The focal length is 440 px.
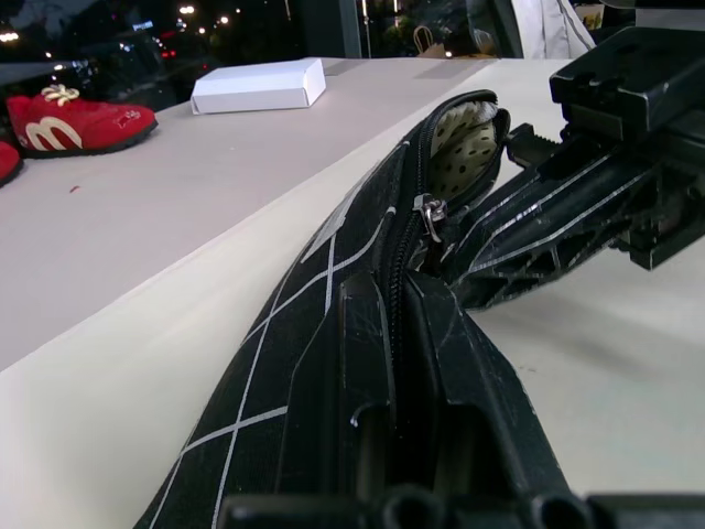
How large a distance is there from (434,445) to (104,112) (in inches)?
22.27

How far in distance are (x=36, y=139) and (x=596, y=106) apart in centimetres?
58.2

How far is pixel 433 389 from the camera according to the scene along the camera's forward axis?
0.063 metres

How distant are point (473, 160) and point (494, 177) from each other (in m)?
0.011

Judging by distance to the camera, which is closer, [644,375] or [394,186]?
[394,186]

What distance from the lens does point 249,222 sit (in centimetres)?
31.3

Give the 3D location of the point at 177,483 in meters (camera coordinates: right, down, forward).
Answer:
(-0.049, 0.061, 0.121)

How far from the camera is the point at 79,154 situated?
505mm

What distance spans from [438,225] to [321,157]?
1.002 ft

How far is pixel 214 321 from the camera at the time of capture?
0.747ft

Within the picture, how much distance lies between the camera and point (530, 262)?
12.5cm

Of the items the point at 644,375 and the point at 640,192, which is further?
the point at 644,375

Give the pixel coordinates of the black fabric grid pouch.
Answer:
[329, 298]

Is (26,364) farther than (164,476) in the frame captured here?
Yes

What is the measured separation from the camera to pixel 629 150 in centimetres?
12.3

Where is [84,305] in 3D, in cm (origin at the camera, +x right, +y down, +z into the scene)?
(-15.8, 2.4, 25.3)

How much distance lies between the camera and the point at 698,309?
190mm

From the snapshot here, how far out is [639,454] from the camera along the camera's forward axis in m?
0.143
